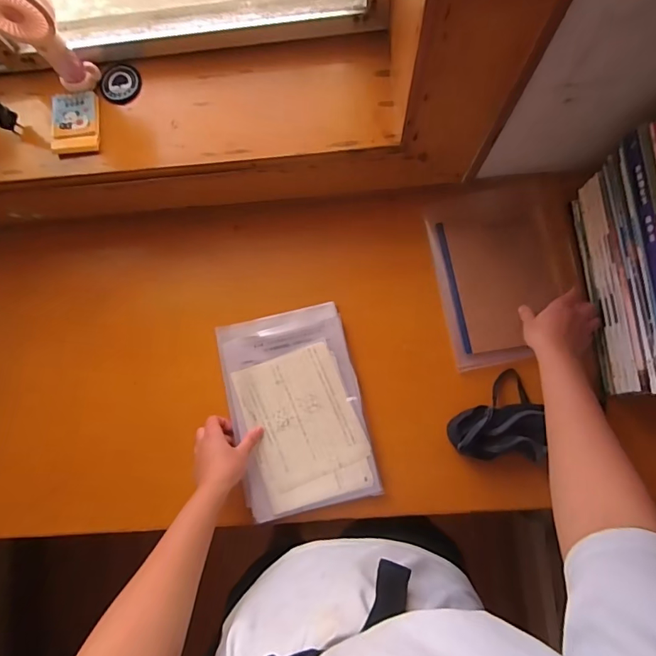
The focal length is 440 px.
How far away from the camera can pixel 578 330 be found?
1.847ft

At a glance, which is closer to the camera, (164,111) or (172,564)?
(172,564)

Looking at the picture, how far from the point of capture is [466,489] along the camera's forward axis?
2.026 ft

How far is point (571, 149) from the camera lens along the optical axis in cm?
62.9

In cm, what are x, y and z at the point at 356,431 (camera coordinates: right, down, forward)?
(4.1, 14.8, 62.7)

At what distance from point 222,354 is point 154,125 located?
1.110ft

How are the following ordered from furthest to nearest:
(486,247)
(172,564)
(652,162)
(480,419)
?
(486,247)
(480,419)
(652,162)
(172,564)

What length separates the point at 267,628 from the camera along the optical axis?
404 millimetres

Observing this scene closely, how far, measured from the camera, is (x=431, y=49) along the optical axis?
417mm

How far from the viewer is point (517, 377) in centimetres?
63.7

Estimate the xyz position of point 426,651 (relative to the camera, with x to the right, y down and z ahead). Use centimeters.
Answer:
(6.2, 20.3, 27.3)

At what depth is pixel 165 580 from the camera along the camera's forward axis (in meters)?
0.419

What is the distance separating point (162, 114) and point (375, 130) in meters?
0.300

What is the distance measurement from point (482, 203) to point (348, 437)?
412mm

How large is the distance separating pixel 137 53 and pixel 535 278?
0.661m

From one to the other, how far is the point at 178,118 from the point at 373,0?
0.301 metres

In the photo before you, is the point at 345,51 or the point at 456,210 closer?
the point at 345,51

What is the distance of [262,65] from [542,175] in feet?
1.507

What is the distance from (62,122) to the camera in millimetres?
607

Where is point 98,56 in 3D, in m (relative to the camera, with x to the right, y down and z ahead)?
(-0.321, -0.380, 0.611)

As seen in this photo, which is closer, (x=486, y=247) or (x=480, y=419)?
(x=480, y=419)

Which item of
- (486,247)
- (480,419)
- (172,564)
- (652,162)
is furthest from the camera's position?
(486,247)

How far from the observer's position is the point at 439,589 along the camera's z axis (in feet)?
1.546
